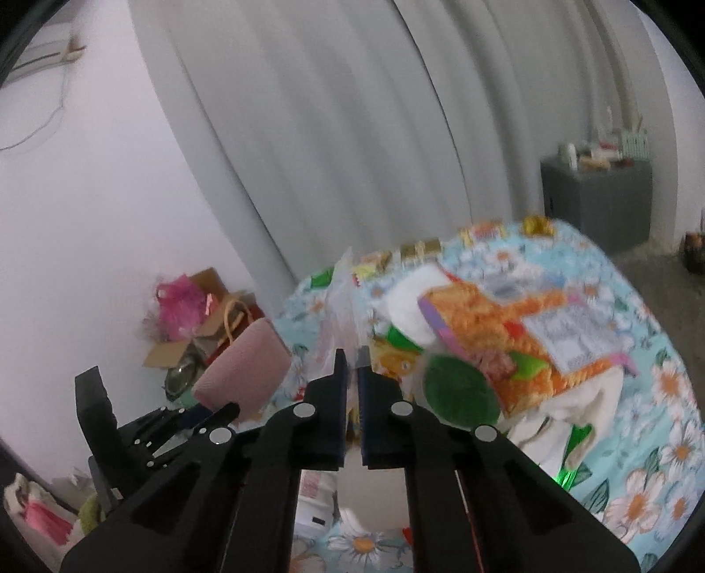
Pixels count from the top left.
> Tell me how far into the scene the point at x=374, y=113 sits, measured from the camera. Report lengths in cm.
about 83.8 cm
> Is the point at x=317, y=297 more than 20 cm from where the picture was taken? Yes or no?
yes
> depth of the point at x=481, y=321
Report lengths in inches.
about 6.6 in
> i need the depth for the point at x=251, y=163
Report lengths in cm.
about 102.1 cm
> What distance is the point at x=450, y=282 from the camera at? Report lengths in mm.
about 240 mm
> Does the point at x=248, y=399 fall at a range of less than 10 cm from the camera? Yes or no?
no
